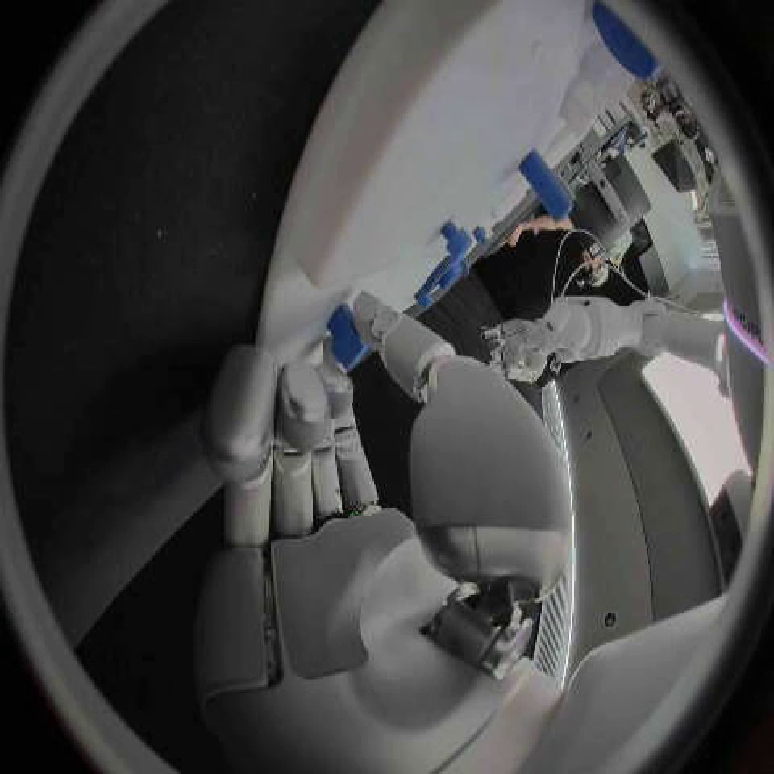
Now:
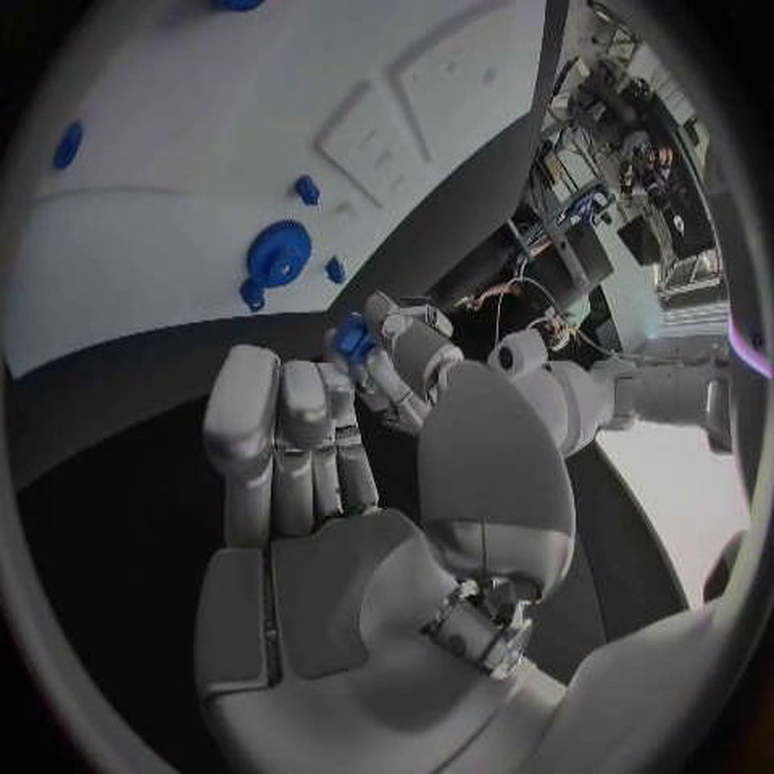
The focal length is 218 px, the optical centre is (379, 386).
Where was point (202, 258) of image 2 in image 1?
[413, 284]
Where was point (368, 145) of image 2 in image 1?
[511, 202]
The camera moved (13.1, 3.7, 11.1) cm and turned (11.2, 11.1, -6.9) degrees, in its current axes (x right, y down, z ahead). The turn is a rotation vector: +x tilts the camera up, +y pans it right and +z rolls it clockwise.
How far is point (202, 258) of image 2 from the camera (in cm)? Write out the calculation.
Same point in image 1: (413, 284)
Lens distortion: too large to triangulate
Depth by eye ≈ 11.9 cm
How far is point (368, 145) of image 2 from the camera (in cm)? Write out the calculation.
Same point in image 1: (511, 202)
Lens distortion: too large to triangulate
Depth by eye ≈ 12.5 cm
